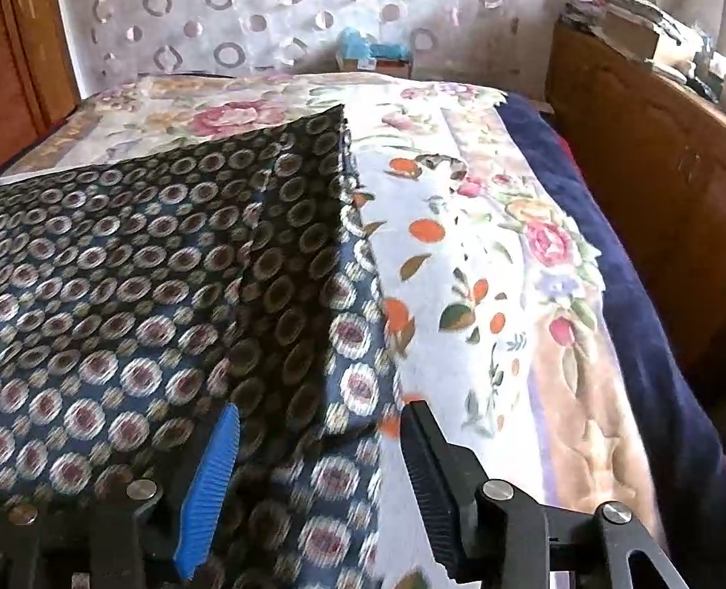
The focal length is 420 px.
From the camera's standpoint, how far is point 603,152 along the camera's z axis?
141.1 centimetres

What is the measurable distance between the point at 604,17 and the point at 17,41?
206.5 centimetres

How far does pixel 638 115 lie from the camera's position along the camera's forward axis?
1.17 meters

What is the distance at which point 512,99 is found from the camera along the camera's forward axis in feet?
3.79

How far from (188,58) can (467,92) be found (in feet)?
4.61

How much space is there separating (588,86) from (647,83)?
0.39 meters

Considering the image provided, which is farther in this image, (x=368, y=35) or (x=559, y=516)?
(x=368, y=35)

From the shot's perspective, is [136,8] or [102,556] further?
[136,8]

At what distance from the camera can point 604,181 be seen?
4.654 feet

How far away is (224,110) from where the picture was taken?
953 millimetres

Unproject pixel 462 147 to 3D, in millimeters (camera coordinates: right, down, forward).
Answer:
(220, -316, 872)

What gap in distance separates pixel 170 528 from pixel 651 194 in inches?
60.37

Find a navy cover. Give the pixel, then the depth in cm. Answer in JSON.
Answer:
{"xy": [653, 332], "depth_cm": 55.0}

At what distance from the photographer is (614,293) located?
601mm

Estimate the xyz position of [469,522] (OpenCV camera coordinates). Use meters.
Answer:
(0.020, 0.042, 0.069)

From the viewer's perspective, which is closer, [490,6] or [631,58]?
[631,58]

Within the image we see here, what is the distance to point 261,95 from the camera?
1036 millimetres

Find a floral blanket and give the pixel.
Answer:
(491, 251)

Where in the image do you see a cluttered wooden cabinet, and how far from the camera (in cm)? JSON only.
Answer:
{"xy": [680, 197], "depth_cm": 102.5}

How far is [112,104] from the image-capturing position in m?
1.01
